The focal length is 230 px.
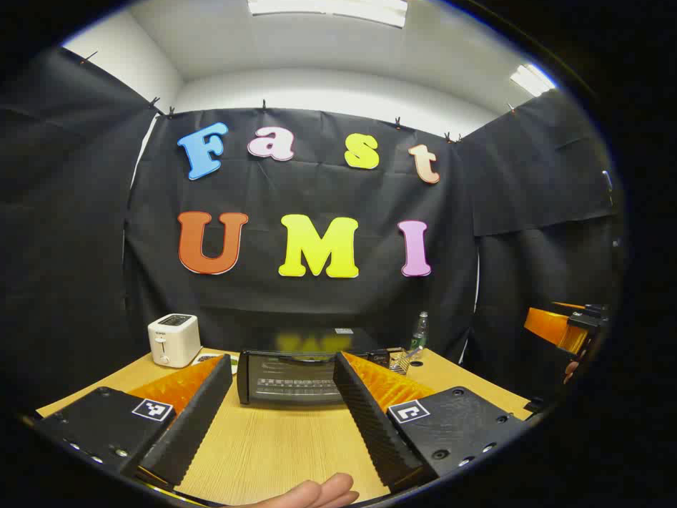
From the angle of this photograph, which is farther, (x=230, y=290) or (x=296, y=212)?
(x=296, y=212)

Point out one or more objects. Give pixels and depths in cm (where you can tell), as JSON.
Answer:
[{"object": "wooden table", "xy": [277, 446]}, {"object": "electric oven", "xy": [292, 377], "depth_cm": 39.6}, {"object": "white toaster", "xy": [174, 340], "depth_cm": 44.9}, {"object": "clear bottle", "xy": [419, 331]}]

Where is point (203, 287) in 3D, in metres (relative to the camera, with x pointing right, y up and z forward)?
(-0.507, -0.149, 0.749)

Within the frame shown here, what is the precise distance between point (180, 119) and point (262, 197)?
2.377 ft

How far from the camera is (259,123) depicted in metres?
0.91

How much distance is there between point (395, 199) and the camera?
40.07 inches

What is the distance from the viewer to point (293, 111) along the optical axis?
0.96m

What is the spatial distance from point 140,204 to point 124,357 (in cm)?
77.4

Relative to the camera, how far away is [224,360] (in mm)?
123

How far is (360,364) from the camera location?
13.1cm

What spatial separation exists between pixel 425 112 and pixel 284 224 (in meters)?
1.30

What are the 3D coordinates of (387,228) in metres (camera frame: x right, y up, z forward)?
(0.220, 0.126, 0.998)

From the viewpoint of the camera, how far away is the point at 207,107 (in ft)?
2.82

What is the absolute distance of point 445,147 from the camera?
111.0cm

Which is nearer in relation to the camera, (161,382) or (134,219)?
(161,382)

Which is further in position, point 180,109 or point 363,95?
point 363,95

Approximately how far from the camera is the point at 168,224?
2.387ft

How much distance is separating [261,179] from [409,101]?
1.21 meters
